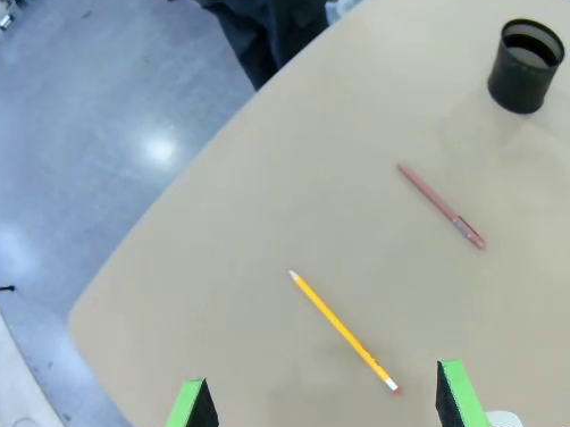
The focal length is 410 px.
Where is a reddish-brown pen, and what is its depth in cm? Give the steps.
Pixel: (441, 207)
Edges: (399, 163), (484, 248)
Size in pixels = sqrt((484 - 399)**2 + (248 - 163)**2) = 120 px
Physical size ~ 14.2 cm
Distance = focal length * physical size / size in pixels = 410 * 14.2 / 120 = 48.5 cm
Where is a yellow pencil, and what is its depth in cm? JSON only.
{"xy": [343, 331], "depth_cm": 44.7}
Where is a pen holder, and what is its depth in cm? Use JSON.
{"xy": [525, 65], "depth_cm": 38.3}
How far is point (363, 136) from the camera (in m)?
0.499
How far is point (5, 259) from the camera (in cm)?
176.1
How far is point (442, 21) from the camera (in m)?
0.521
